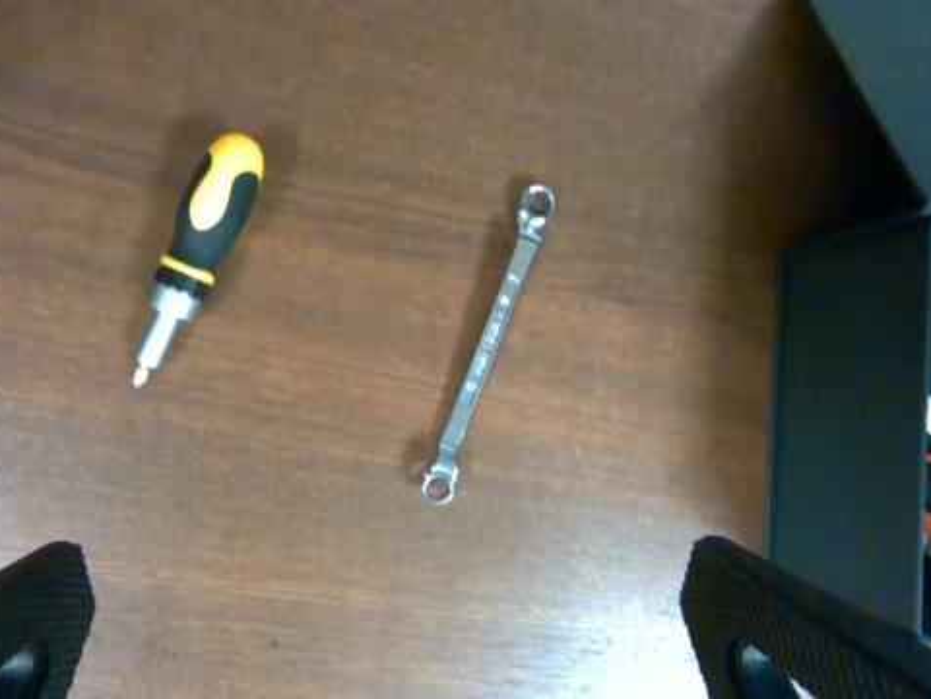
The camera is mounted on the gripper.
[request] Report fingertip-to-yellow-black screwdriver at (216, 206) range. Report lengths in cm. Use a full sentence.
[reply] The gap between the jaw tips and the yellow-black screwdriver is about 21.1 centimeters.
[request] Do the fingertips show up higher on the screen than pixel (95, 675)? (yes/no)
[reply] Yes.
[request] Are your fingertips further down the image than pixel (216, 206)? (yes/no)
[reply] Yes.
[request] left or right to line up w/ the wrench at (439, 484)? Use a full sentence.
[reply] The lateral correction needed for the wrench is to the right.
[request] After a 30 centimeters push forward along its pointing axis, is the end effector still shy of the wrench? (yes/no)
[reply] no
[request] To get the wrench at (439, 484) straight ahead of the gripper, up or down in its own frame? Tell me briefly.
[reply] Shift down.
